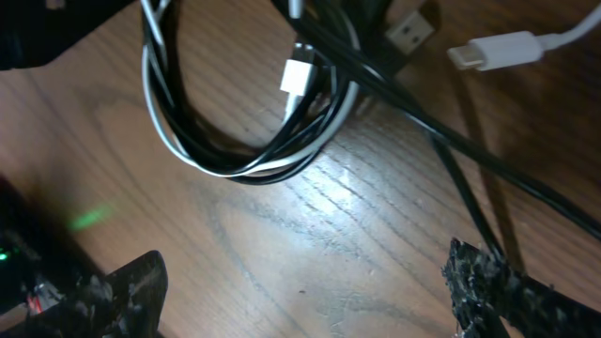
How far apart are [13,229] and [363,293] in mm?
330

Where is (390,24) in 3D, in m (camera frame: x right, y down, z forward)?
(0.035, -0.054, 0.115)

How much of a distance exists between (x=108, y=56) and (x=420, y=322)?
23.2 centimetres

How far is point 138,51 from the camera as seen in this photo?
17.4cm

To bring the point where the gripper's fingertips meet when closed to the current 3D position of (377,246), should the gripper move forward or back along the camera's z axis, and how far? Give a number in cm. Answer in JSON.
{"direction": "forward", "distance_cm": 5.2}

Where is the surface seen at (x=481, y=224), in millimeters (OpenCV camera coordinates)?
(75, 23, 124)

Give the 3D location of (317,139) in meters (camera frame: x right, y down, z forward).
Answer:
(0.009, -0.013, 0.136)

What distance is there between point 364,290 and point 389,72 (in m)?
0.108

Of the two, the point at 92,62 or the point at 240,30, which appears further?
the point at 92,62

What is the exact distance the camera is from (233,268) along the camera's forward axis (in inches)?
7.76

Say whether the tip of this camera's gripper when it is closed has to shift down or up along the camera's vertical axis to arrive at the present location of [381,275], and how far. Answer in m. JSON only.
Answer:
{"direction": "down", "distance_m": 0.019}

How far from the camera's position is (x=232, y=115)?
16.0cm

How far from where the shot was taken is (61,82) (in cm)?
21.4

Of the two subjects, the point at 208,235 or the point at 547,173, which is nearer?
the point at 547,173

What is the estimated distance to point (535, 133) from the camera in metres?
0.106

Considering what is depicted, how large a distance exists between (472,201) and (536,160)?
0.026 meters

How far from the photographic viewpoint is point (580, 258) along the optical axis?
0.368 ft

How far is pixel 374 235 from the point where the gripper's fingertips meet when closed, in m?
0.063

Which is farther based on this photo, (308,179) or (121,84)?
(121,84)

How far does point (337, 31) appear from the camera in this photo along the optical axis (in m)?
0.123

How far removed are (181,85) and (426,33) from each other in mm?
125

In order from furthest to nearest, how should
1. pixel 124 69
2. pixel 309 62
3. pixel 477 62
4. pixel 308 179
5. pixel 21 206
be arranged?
pixel 21 206, pixel 124 69, pixel 308 179, pixel 309 62, pixel 477 62

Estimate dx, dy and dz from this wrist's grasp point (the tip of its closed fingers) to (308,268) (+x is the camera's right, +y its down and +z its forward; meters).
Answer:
(0.006, 0.021, 0.075)

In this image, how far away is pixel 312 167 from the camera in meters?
0.149

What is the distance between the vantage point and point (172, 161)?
19.1 centimetres

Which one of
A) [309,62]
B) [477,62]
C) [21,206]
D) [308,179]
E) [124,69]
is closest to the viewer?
[477,62]

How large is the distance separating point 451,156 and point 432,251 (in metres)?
0.045
